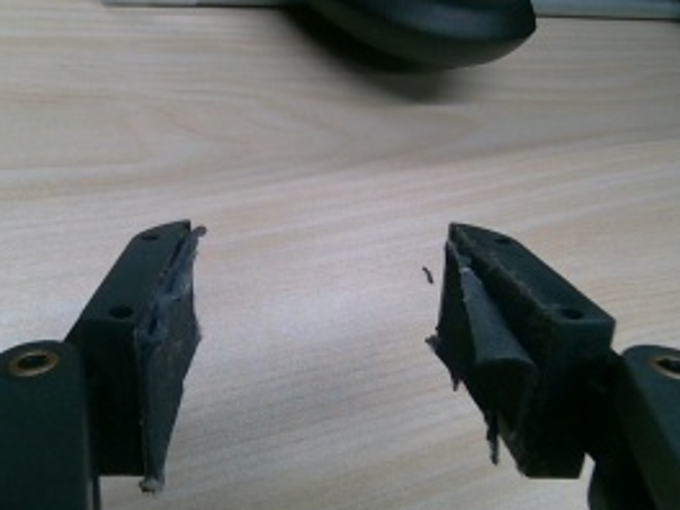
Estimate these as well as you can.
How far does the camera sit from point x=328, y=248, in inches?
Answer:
Roughly 6.2 in from the viewpoint.
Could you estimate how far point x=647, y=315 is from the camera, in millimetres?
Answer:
Roughly 184 mm.
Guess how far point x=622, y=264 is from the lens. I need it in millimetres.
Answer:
About 196 mm.
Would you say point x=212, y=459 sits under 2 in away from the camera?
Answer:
No.
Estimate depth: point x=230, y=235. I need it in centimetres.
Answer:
I'd say 14.8 cm.
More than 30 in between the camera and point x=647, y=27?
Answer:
No.
